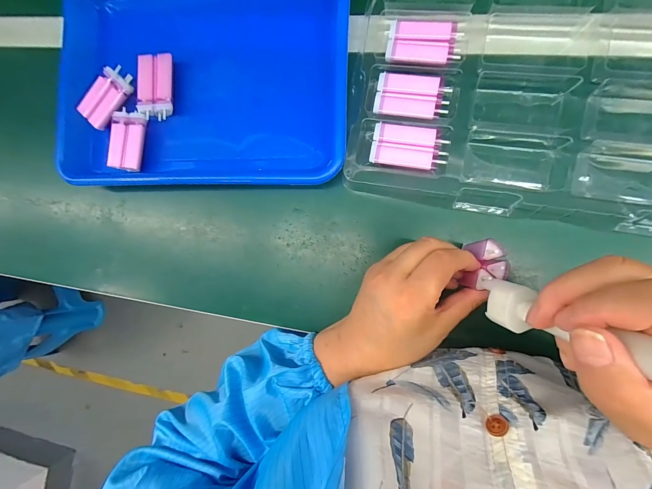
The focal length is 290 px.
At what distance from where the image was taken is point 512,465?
15.9cm

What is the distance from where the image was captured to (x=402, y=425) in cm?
18.0

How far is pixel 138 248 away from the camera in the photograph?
343 mm

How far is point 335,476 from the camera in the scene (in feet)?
0.488

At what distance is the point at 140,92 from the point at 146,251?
180mm

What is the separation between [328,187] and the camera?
313mm

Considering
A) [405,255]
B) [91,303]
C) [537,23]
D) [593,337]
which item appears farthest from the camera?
[91,303]

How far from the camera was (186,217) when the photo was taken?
340 mm

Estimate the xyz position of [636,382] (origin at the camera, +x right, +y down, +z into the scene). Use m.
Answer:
(0.123, 0.055, 0.117)

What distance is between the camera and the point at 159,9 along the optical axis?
0.392 metres

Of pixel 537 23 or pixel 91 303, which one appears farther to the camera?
pixel 91 303

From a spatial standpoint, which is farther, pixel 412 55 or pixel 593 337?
pixel 412 55

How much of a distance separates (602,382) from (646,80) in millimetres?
297

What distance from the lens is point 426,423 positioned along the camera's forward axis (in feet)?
0.594

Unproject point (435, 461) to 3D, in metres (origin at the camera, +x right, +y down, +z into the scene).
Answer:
(0.062, 0.123, 0.167)

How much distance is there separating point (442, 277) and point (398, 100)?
0.594 feet

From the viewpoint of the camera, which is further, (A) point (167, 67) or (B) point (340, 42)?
(A) point (167, 67)

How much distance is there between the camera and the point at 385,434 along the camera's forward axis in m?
0.171

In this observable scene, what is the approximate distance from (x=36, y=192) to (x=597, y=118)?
0.638 meters

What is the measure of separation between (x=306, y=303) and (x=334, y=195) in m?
0.118

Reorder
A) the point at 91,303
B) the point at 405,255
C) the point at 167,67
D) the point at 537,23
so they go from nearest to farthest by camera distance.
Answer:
the point at 405,255 → the point at 537,23 → the point at 167,67 → the point at 91,303

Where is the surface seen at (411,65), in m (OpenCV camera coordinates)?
(0.083, -0.174, 0.285)
